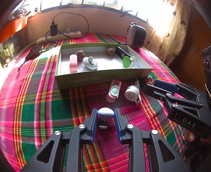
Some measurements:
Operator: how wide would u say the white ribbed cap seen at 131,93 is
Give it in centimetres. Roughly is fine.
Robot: 3
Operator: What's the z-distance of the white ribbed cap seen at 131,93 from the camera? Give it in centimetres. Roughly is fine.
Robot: 14
